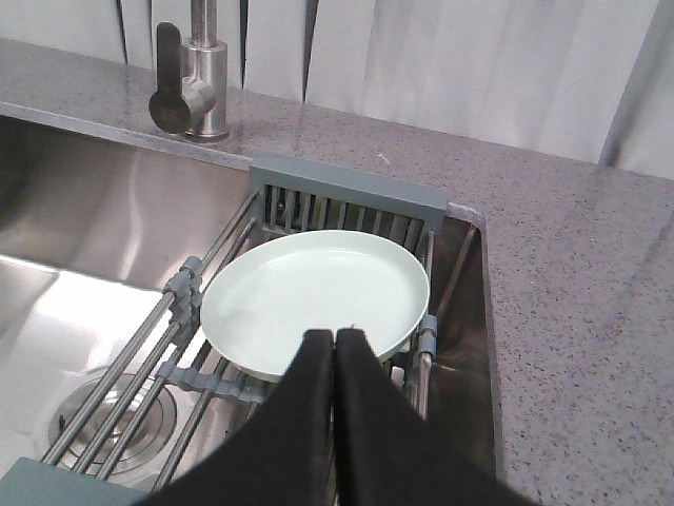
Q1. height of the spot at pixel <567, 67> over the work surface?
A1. 0.102 meters

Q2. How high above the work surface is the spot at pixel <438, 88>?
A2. 0.051 meters

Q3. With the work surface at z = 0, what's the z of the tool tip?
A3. 0.143 meters

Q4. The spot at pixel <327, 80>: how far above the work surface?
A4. 0.035 meters

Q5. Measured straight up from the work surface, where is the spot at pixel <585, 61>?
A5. 0.111 meters

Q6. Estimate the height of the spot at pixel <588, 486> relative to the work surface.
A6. 0.000 meters

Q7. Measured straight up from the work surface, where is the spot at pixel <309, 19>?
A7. 0.100 meters

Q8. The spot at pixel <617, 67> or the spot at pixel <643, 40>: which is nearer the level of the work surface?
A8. The spot at pixel <617, 67>

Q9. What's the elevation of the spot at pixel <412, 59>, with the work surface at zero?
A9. 0.078 meters

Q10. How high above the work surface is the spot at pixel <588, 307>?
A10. 0.000 meters

